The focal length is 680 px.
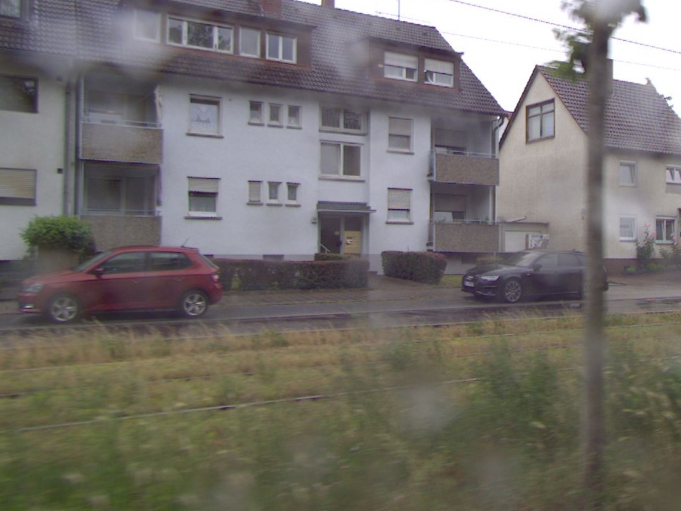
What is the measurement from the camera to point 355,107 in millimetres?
27164

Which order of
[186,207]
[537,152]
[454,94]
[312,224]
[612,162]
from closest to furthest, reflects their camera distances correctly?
1. [186,207]
2. [312,224]
3. [454,94]
4. [612,162]
5. [537,152]

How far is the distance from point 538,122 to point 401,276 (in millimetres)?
16551

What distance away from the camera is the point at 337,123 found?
26505mm

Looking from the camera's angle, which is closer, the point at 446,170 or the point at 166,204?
the point at 166,204

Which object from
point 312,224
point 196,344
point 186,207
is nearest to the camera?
point 196,344

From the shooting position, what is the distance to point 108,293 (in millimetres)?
14610

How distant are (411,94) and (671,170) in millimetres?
16248

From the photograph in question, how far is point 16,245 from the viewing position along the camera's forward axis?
22.2 metres

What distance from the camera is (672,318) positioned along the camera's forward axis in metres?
12.2

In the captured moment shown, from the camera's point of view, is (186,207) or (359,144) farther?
(359,144)

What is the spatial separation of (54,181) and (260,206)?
21.5ft

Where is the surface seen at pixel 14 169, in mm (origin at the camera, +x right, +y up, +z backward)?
(-9832, 2560, -22201)

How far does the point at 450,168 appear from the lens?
90.5 ft

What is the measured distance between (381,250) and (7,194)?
12214 millimetres

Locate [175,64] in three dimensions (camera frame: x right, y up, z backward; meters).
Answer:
(-5.40, 6.11, -23.30)

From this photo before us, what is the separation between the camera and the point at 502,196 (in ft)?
126

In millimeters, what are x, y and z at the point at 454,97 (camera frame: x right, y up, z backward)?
(4791, 6391, -27980)

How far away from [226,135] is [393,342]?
57.6ft

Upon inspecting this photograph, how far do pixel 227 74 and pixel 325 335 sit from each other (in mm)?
16101

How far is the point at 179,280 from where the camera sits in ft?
48.9

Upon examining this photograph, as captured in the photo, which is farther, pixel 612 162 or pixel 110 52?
pixel 612 162

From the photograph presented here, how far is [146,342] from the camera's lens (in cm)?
973
